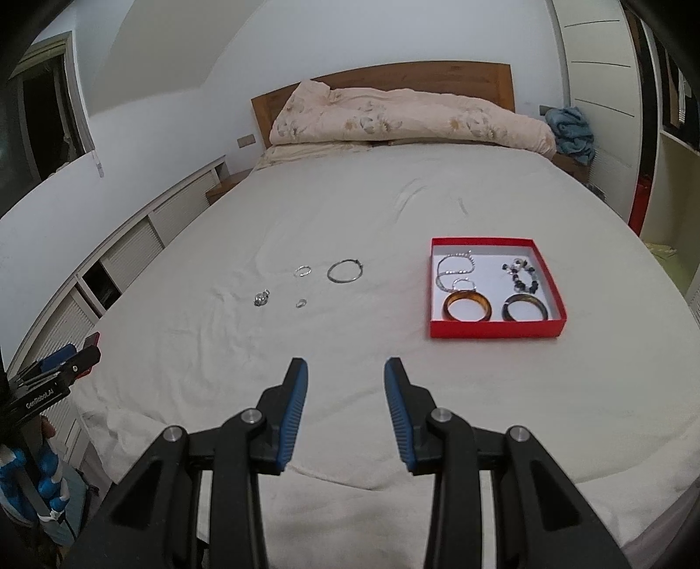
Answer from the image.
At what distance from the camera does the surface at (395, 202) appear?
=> 68.9 cm
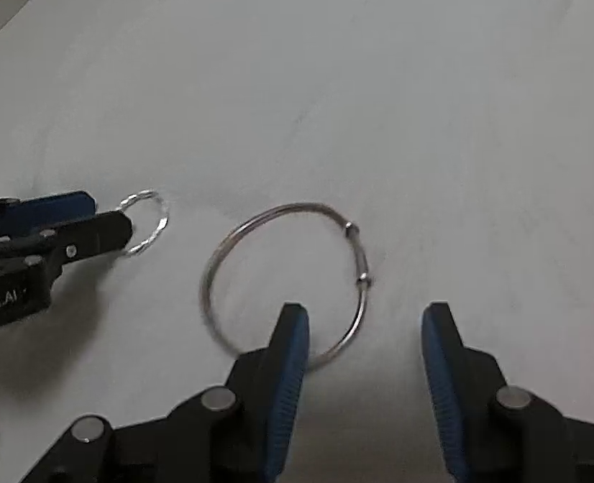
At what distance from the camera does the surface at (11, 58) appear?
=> 43.7 cm
